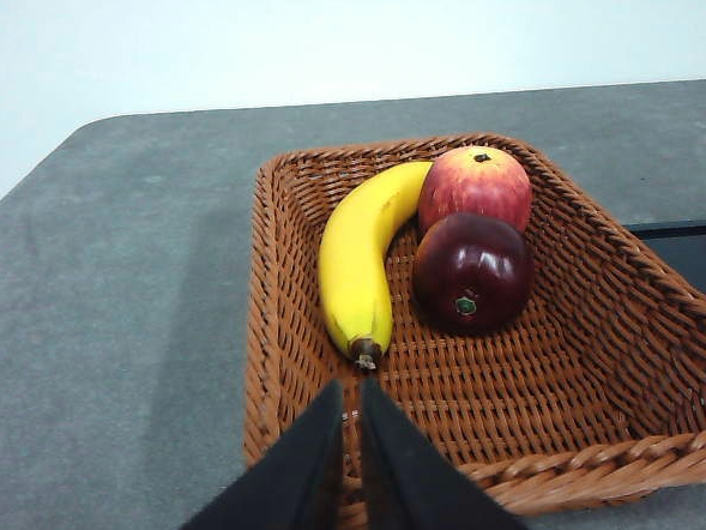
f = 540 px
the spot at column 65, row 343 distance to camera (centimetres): 32
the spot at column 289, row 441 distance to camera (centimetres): 9
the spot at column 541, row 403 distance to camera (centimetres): 26
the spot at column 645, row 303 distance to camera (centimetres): 25
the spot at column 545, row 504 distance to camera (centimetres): 16
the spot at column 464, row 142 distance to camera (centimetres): 40
